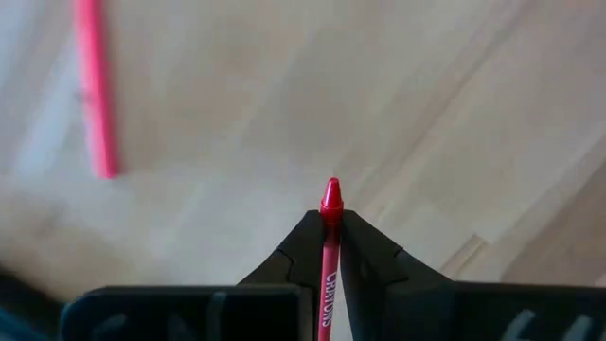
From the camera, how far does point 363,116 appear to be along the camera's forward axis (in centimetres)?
14.5

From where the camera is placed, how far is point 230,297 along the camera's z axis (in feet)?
0.111

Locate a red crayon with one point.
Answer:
(329,248)

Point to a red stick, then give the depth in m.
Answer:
[95,90], 0.148 m

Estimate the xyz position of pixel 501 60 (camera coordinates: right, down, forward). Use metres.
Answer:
(0.087, -0.050, 0.135)

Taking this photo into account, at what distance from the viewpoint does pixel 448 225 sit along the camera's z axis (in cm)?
15.7

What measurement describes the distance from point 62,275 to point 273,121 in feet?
0.505

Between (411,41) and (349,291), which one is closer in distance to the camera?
(349,291)

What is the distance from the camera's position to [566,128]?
14.1 centimetres

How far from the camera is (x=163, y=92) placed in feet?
0.483

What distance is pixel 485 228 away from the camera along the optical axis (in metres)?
0.156

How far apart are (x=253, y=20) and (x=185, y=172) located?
8.1 centimetres

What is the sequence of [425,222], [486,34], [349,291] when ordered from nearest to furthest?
1. [349,291]
2. [486,34]
3. [425,222]

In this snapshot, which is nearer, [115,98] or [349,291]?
[349,291]

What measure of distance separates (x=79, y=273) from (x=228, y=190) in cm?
10.5

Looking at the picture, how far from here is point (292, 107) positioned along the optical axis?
0.478 feet

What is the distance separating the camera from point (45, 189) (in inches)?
6.43

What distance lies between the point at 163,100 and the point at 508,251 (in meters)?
0.191

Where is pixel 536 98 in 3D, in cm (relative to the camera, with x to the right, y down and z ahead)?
(10.6, -3.4, 13.8)
